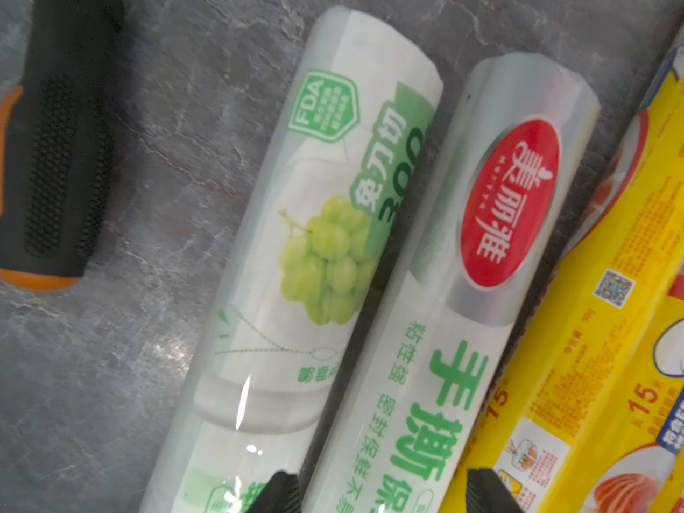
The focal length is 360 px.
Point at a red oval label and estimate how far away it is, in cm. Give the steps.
Pixel: (510, 200)
Endpoints: (472, 188), (545, 216)
Apparent size = sqrt((545 - 472)**2 + (216 - 188)**2) = 78 px
Real size ~ 2.6 cm
Depth = focal length * real size / apparent size = 360 * 2.6 / 78 = 12.0 cm
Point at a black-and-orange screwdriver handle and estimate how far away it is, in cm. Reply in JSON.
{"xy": [45, 161], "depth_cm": 11.2}
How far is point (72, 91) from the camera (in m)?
0.117
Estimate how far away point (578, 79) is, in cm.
11.8
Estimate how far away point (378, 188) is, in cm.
11.4
